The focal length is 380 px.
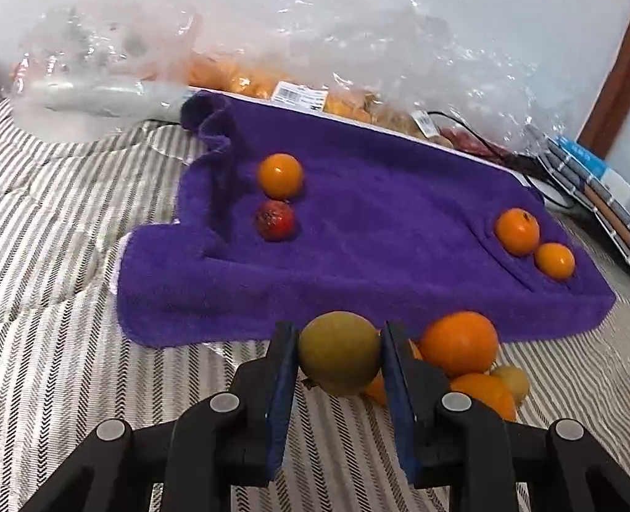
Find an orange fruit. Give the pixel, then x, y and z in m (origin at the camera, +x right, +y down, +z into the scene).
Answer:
(280, 174), at (-0.023, -0.054, 0.250)

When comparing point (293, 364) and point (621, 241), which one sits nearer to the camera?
point (293, 364)

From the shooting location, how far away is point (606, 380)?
0.726ft

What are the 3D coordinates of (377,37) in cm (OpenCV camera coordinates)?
(7.8, -28.2, 42.8)

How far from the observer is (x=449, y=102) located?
1.440ft

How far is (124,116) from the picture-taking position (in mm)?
293

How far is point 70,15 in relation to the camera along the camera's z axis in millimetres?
209

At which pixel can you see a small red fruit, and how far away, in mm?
(275,221), 222 mm

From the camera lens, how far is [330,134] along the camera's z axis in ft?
1.08

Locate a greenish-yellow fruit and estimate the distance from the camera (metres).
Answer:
(340, 352), 0.110 metres

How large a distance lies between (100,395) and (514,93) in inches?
23.23

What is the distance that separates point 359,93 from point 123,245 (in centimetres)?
33.2

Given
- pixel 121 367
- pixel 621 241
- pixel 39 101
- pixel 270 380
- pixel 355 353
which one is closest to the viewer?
pixel 270 380

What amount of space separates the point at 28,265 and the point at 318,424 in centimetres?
16.9

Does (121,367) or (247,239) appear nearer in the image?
(121,367)

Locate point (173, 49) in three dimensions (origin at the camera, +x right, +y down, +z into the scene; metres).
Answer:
(-0.131, -0.183, 0.288)

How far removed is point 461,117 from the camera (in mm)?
426

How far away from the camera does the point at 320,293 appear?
0.17 metres

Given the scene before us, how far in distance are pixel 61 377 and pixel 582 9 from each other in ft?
2.71

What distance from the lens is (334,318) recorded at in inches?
4.61
